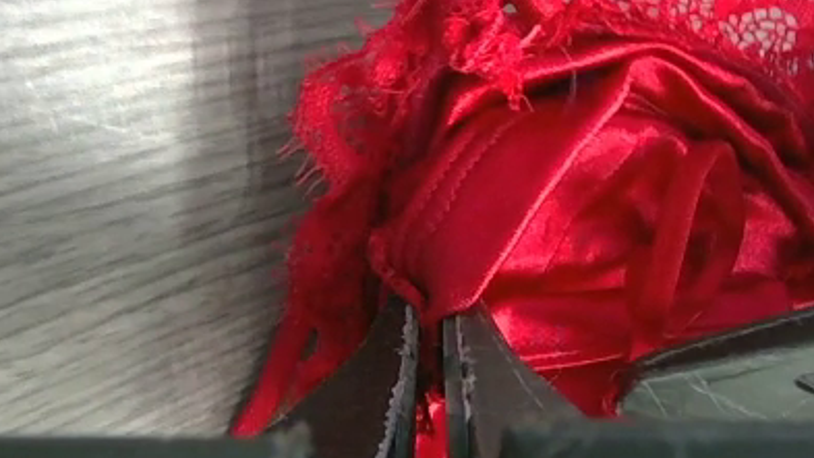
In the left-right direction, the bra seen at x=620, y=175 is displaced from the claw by thirty-three millimetres right.
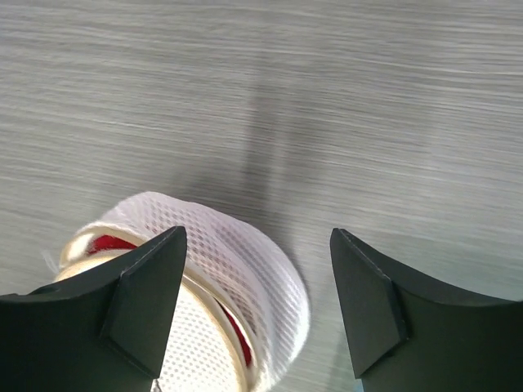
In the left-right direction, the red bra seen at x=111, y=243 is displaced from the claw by ninety millimetres left.
